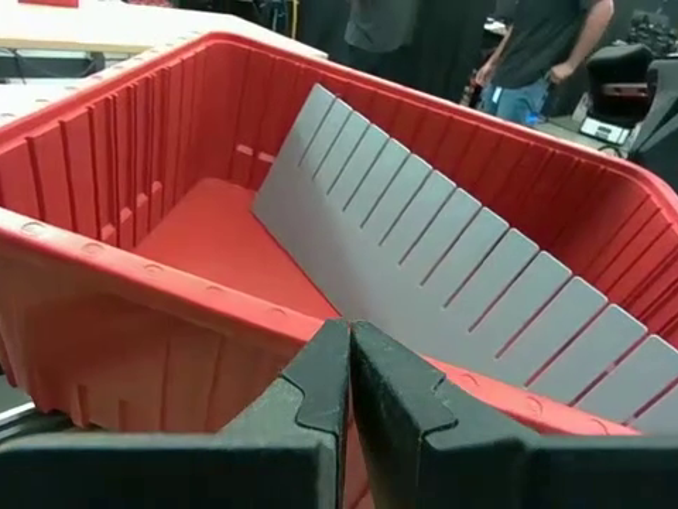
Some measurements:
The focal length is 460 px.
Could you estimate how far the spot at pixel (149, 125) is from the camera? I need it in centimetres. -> 42.7 centimetres
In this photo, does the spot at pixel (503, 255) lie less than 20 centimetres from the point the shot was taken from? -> no
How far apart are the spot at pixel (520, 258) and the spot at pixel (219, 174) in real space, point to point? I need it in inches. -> 16.1 inches
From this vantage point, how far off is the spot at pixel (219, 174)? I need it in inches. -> 24.1 inches
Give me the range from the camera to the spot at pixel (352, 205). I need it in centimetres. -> 47.5 centimetres
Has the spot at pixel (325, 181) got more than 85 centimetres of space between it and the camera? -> no
